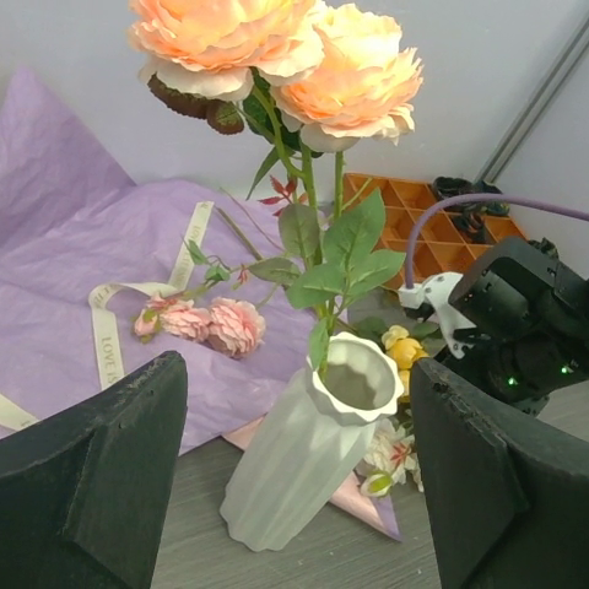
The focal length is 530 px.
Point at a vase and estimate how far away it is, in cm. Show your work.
Pixel: (317, 430)
Edge pixels: (267, 414), (349, 473)
Span in pixels = √((349 - 267)² + (473 - 414)²) = 101 px
Physical span ≈ 7.3 cm
Depth = focal length × physical span / span in pixels = 530 × 7.3 / 101 = 38.3 cm
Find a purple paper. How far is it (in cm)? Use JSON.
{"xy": [57, 230], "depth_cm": 64.8}
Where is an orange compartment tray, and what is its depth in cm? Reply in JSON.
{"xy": [447, 254], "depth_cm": 89.3}
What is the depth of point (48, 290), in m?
0.60
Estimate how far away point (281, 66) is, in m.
0.19
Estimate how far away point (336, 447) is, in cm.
36.3
